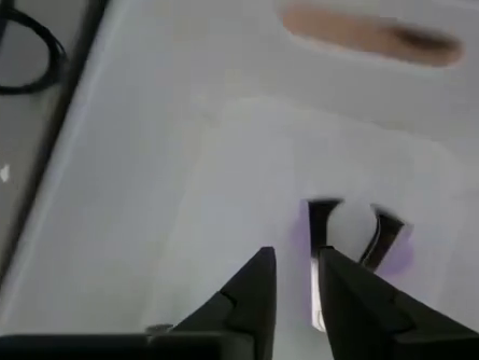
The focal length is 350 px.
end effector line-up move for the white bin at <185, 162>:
47 millimetres to the left / 14 millimetres up
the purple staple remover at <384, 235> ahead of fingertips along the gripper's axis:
42 millimetres
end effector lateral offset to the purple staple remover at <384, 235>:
43 millimetres to the right
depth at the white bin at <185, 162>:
168 millimetres
